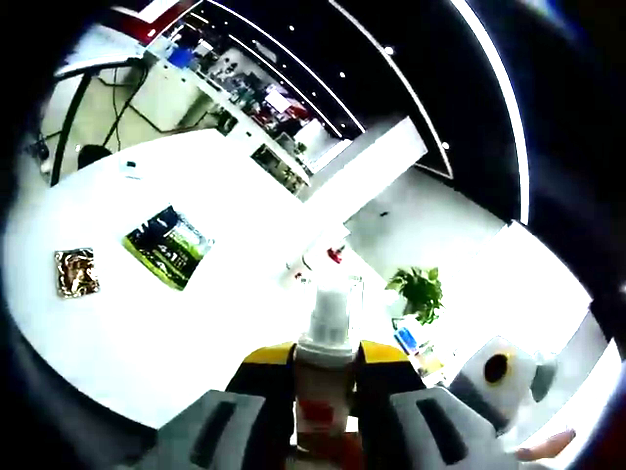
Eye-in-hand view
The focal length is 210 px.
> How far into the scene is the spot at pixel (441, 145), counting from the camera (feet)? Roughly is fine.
8 ft from the camera.
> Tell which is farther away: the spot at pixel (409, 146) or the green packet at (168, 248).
The spot at pixel (409, 146) is the farther one.
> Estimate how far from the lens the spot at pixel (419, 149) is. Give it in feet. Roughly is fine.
9 ft from the camera.
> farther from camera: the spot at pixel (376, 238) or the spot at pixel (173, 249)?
Farther: the spot at pixel (376, 238)
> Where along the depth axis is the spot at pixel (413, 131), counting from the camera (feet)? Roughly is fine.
That's 8 ft.
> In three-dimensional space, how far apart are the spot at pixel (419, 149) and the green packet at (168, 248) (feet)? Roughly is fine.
approx 11 ft
